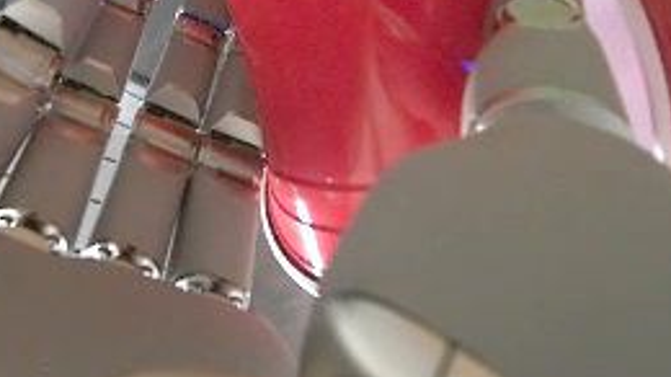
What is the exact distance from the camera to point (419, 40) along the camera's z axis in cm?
10.6

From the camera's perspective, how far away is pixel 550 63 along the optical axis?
0.345 ft

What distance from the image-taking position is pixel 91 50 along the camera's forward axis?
0.108 meters

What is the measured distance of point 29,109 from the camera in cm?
9.5

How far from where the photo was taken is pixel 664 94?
15.6 cm

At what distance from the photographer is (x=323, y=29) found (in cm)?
10.7

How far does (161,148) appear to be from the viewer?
12.0 cm
